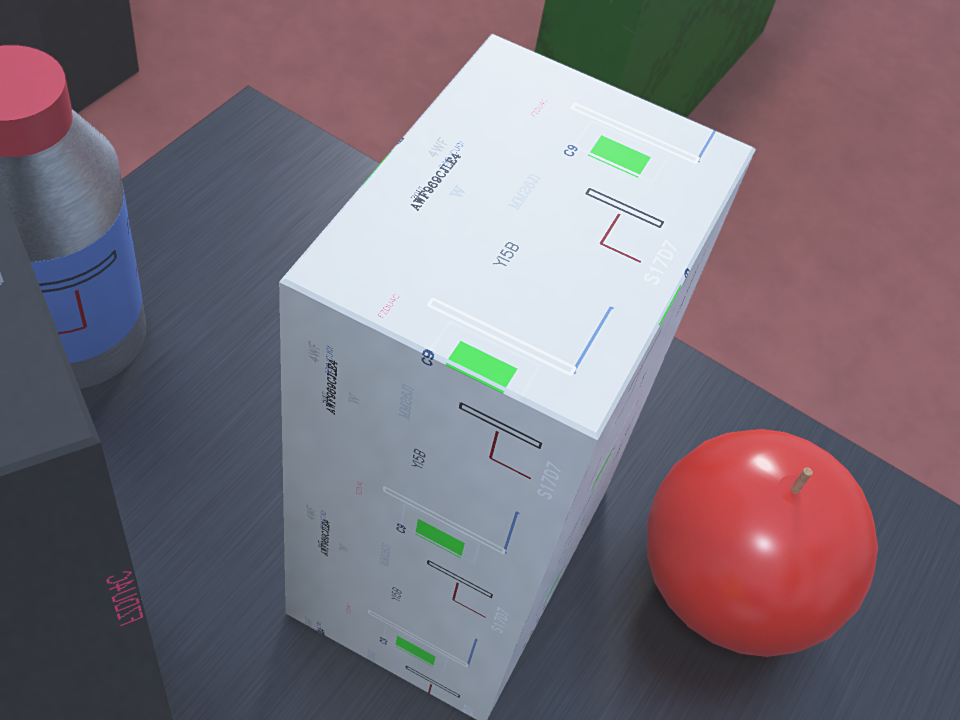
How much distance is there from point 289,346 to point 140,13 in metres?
1.661

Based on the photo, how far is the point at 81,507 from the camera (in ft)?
0.519

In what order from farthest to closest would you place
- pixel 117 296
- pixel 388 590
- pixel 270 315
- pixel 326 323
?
1. pixel 270 315
2. pixel 117 296
3. pixel 388 590
4. pixel 326 323

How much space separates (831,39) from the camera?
6.304 feet

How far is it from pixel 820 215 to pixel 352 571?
1.491m

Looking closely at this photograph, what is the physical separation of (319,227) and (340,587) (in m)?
0.170

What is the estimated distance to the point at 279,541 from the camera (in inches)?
14.02

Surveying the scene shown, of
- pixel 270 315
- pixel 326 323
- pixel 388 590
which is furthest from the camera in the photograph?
pixel 270 315

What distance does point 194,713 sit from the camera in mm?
322

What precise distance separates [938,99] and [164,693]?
1893 mm

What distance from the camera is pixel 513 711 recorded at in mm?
334

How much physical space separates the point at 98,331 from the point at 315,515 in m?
0.121

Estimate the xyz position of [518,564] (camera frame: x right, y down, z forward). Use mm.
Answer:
(9, 45, 253)

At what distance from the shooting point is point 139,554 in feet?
1.140

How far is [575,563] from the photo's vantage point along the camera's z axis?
0.365 m

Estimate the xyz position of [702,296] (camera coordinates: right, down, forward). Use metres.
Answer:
(0.300, -0.086, 1.544)

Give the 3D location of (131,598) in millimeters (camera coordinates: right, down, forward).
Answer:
(-57, 39, 186)

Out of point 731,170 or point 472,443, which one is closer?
point 472,443

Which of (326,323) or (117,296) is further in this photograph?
(117,296)

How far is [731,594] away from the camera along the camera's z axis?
0.315 m

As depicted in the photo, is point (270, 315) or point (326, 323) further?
point (270, 315)

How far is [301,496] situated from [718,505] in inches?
4.60

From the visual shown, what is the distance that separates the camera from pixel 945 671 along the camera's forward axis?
1.178 ft
